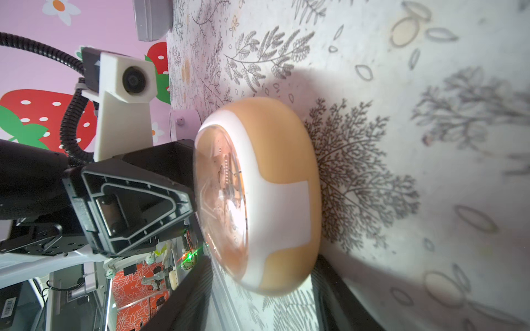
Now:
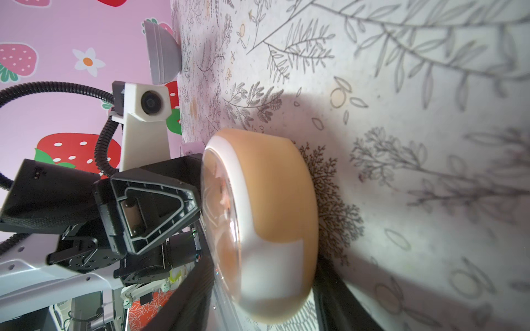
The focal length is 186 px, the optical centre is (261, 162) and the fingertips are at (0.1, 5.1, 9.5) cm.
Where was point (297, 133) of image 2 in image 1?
[330, 88]
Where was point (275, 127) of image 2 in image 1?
[296, 84]
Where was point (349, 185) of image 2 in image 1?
[404, 150]
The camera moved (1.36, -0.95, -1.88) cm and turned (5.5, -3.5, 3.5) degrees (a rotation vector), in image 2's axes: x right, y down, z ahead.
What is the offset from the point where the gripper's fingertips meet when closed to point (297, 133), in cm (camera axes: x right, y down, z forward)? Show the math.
In image 1: (330, 88)
Lens distortion: small
With the camera's turn undone = (330, 88) rotated by (-5.5, 3.5, -3.5) degrees = (337, 102)
Shift in x = 337 - 297 = 40 px
Pixels from centre = 337 - 261 = 76 px
Depth = (focal length * move right - pixels from centre * move ahead) / shift = (186 * 1.36 - 76 * (-1.88)) / 40 = (252.96 - (-142.88)) / 40 = 395.84 / 40 = 9.9 cm
Right of the camera = (x - centre x) * depth / focal length = (297 - 261) * 9.9 / 186 = 1.9 cm
Down from the camera = (y - centre y) * depth / focal length = (133 - 162) * 9.9 / 186 = -1.5 cm
Offset = (right, down, depth) - fingertips = (1.9, -1.5, 9.9) - (0.1, 5.1, 9.5) = (1.8, -6.6, 0.4) cm
Would closing now pinch that exact spot? no
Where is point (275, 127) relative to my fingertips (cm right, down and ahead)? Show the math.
In image 1: (296, 84)
Lens distortion: small
With the camera's turn undone = (296, 84) rotated by (-5.5, 3.5, -3.5) degrees = (302, 101)
Shift in x = 302 - 275 = 27 px
Pixels from centre = 302 - 261 = 41 px
Depth = (focal length * move right - pixels from centre * move ahead) / shift = (186 * 1.36 - 41 * (-1.88)) / 27 = (252.96 - (-77.08)) / 27 = 330.04 / 27 = 12.2 cm
Right of the camera ~ 0.9 cm
Down from the camera ~ -2.1 cm
Offset = (right, down, depth) - fingertips = (0.9, -2.1, 12.2) - (0.1, 5.1, 9.5) = (0.8, -7.2, 2.7) cm
Would closing now pinch that exact spot? no
